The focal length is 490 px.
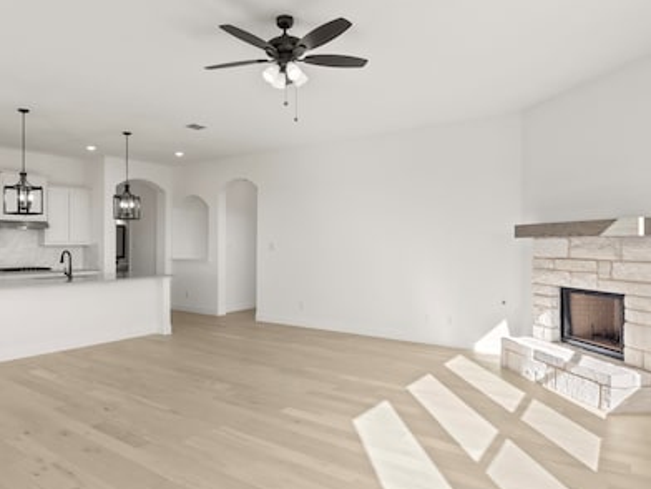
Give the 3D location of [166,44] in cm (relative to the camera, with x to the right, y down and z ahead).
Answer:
(-121, -151, 357)

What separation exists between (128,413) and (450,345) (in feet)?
13.3

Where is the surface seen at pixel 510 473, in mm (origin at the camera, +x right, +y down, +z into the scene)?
(1056, 1322, 2942)

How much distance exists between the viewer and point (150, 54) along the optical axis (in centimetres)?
375

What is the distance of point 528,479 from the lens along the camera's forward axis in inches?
113

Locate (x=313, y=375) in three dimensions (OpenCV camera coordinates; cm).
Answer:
(-15, 131, 492)

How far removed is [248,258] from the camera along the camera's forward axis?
9827 mm

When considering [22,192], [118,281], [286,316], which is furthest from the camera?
[286,316]

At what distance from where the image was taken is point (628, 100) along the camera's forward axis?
440cm

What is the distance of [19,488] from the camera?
8.18 feet

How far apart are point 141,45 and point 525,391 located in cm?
432

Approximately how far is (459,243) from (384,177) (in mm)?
1396

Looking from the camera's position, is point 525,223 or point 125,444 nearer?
point 125,444

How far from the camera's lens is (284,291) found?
792 centimetres

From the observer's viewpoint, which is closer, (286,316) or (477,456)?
(477,456)

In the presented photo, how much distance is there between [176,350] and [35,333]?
1.65 m

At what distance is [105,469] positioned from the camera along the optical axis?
9.04 feet

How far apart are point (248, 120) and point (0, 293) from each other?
3.50 m

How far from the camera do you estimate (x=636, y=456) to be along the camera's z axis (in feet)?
10.7

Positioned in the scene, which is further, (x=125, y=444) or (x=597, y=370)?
(x=597, y=370)

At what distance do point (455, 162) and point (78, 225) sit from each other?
6134mm

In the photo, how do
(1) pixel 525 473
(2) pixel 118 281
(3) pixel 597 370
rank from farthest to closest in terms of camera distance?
(2) pixel 118 281 → (3) pixel 597 370 → (1) pixel 525 473

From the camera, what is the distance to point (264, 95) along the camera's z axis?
4.97m
